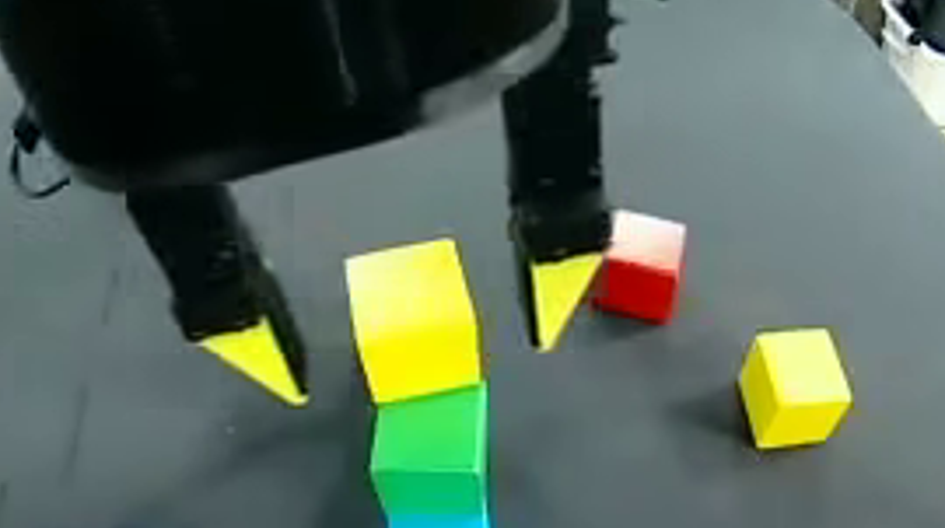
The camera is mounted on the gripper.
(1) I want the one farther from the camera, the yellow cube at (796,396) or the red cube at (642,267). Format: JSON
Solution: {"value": "red cube"}
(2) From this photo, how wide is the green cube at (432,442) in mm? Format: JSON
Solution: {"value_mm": 30}
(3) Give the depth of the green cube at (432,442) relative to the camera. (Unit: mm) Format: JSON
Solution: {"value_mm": 197}
